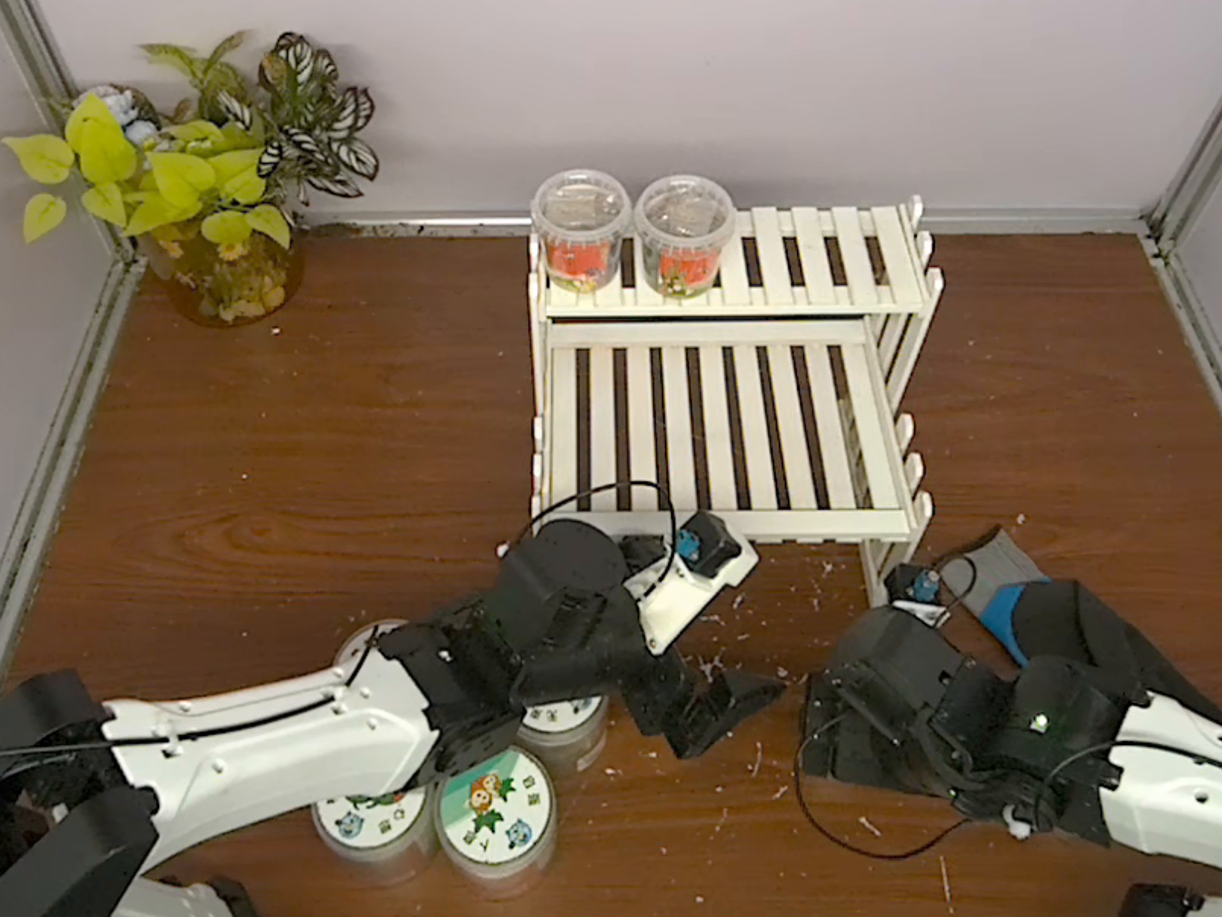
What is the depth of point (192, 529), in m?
1.004
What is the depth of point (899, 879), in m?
0.810
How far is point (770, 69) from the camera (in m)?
1.105
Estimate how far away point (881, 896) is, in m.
0.806
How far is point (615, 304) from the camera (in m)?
0.797
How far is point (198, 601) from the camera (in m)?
0.954
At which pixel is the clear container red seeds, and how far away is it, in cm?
(582, 214), 76.8 cm
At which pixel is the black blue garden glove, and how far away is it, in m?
(1058, 623), 0.923 m
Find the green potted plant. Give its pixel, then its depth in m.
(211, 181), 0.978 m
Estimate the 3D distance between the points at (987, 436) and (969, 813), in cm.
53.4
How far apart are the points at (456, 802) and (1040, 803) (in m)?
0.393
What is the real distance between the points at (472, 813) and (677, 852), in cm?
17.0
